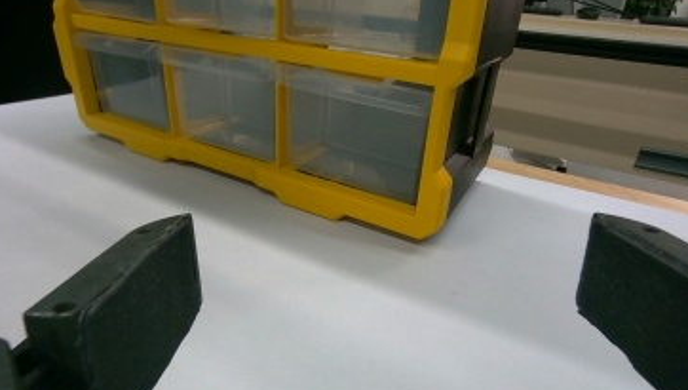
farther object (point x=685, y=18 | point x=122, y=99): point x=685, y=18
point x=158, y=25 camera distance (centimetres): 34.0
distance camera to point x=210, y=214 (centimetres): 31.1
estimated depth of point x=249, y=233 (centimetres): 29.0
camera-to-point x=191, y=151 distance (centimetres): 36.9
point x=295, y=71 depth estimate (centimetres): 28.5
